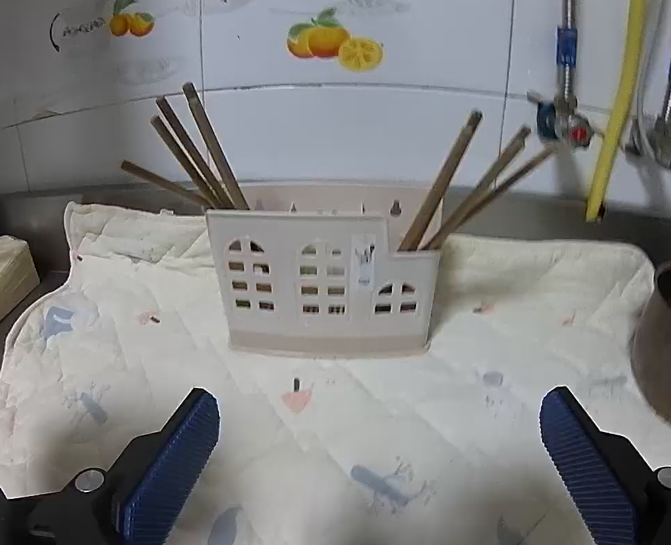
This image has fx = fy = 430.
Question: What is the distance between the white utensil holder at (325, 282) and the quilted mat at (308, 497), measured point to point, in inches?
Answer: 6.7 in or so.

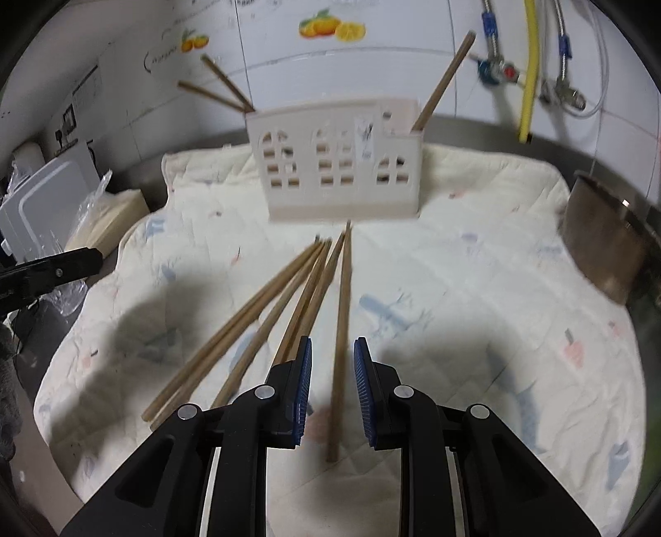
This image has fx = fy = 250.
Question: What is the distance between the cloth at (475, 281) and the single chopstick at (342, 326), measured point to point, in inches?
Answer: 5.2 in or so.

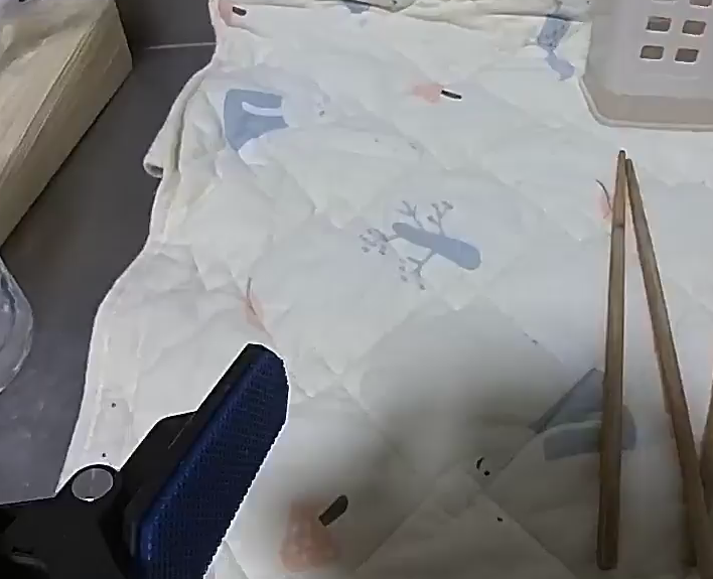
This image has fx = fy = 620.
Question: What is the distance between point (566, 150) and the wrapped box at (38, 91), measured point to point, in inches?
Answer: 13.4 in or so.

